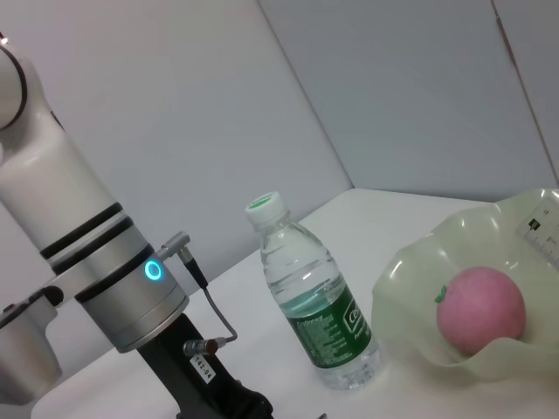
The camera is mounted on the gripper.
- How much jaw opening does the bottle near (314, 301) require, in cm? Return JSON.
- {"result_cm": 5.9}
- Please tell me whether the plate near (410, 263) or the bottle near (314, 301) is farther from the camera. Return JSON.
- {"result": "plate"}
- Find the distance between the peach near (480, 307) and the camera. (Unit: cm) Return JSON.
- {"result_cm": 39.0}
